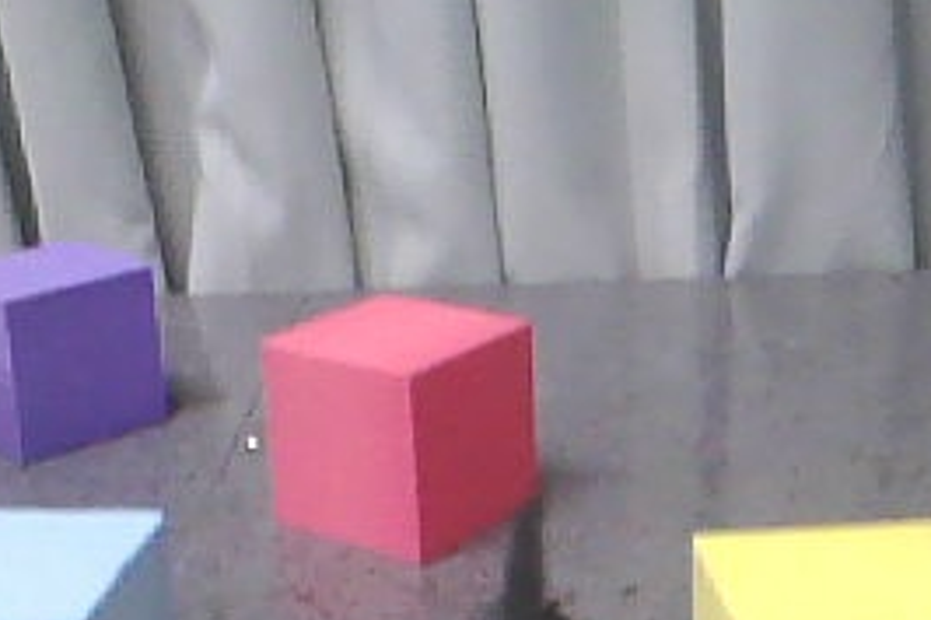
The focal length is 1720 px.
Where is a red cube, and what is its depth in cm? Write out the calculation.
Pixel: (400, 397)
Opposite edges: (270, 436), (532, 424)
Size in pixels = √((532 - 270)² + (436 - 424)²) = 262 px
Actual size ≈ 8.2 cm
Depth = focal length · actual size / size in pixels = 1720 · 8.2 / 262 = 53.8 cm
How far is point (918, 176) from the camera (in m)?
0.802
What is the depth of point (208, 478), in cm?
58.8
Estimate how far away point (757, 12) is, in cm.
76.3
